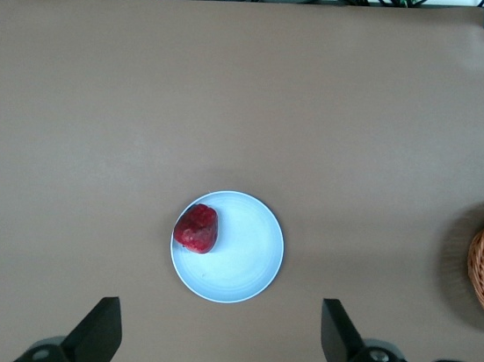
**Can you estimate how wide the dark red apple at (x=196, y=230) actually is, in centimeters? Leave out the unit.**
6.8

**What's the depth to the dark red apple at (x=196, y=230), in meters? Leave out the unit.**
0.542

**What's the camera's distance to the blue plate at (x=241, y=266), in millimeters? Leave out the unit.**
620

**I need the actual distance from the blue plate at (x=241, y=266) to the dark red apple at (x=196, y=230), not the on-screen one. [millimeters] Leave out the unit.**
129

